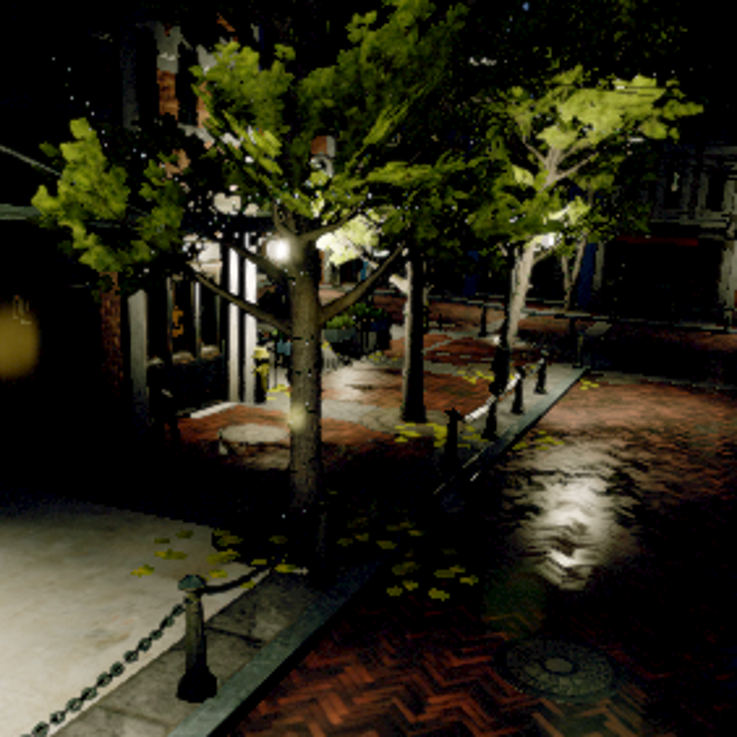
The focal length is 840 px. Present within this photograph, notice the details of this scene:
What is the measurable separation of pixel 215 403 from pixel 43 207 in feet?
24.2

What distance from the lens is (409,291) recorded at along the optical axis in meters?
13.4

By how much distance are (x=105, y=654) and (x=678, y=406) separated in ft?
44.1

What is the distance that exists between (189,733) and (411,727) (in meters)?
1.51

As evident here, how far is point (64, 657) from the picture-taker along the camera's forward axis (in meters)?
6.20

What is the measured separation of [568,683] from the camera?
6.25m

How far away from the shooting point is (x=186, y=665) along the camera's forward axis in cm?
570

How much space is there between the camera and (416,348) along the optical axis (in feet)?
44.2

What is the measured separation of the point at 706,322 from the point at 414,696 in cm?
2831

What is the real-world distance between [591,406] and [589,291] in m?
19.6

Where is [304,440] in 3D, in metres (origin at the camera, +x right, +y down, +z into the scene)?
(-0.61, 0.75, 8.35)

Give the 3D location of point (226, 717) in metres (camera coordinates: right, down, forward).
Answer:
(-0.95, 2.36, 5.48)

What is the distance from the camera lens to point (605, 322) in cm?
3052

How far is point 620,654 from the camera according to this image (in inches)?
265

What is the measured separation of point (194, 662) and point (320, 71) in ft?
14.7

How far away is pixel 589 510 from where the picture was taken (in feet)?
33.7

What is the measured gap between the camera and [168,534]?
8636 millimetres

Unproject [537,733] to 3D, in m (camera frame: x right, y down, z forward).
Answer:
(1.20, 2.59, 5.62)
